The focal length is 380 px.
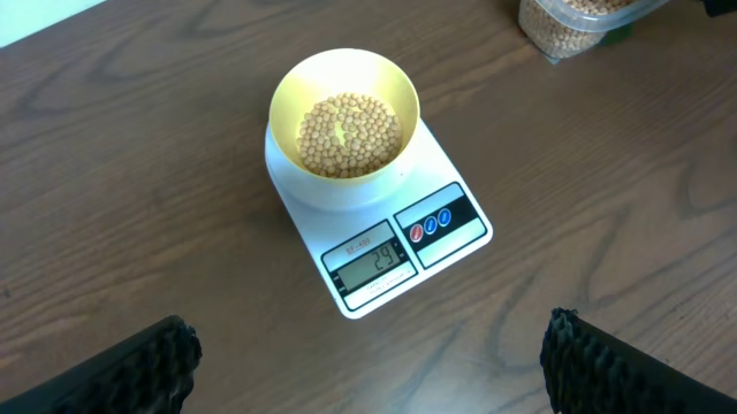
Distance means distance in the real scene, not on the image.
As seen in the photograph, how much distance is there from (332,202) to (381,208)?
0.05m

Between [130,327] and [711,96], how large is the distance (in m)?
0.61

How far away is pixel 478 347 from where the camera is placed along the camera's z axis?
0.32 meters

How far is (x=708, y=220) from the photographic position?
0.34m

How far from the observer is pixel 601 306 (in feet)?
1.06

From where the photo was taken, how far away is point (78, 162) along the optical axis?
38.4 centimetres

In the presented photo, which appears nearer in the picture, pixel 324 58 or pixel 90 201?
pixel 324 58

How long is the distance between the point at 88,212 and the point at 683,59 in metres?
0.64

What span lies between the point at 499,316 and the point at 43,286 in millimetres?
417

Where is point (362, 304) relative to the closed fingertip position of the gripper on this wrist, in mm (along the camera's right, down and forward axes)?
(-7, 48, 221)

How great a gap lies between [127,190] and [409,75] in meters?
0.31

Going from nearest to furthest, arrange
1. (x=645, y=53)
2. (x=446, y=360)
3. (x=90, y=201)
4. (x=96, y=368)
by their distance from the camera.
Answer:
1. (x=96, y=368)
2. (x=446, y=360)
3. (x=90, y=201)
4. (x=645, y=53)

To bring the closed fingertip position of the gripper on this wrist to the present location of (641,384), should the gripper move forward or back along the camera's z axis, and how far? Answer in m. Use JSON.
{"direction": "back", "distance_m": 0.028}

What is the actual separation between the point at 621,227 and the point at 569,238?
0.05 meters

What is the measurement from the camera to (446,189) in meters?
0.34

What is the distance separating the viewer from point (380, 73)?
321 mm

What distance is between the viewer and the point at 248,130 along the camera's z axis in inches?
15.32

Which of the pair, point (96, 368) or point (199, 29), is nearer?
point (96, 368)

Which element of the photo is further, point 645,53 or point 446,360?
point 645,53

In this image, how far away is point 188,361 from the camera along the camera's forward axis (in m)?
0.10

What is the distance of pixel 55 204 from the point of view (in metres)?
0.37

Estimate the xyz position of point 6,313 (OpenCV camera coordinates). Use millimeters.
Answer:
(-333, 97, 338)

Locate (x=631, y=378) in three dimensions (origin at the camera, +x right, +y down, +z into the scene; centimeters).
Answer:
(4.9, 3.3, 7.0)

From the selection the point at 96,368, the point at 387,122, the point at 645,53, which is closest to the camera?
the point at 96,368

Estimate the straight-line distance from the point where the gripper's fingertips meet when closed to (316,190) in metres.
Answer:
0.21

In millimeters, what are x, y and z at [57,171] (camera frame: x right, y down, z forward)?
(-325, -37, 381)

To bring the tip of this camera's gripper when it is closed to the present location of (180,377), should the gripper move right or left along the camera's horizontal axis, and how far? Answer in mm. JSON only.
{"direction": "left", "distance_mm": 46}
